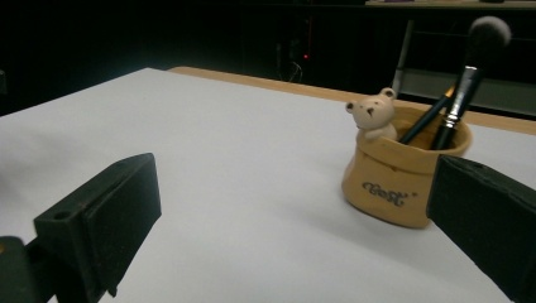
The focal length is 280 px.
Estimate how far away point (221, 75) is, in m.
0.659
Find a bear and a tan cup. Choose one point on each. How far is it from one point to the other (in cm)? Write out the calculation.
Bear: at (371, 110), depth ≈ 19.1 cm
Tan cup: at (387, 178), depth ≈ 20.4 cm
Offset across the image ≈ 5.2 cm
Depth offset = 20.4 − 19.1 = 1.3 cm
Distance = √(offset across the image² + depth offset²) = √(5.2² + 1.3²) = 5.4 cm
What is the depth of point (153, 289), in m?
0.192
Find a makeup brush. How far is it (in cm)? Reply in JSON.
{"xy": [489, 34], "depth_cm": 18.8}
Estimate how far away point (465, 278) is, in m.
0.186
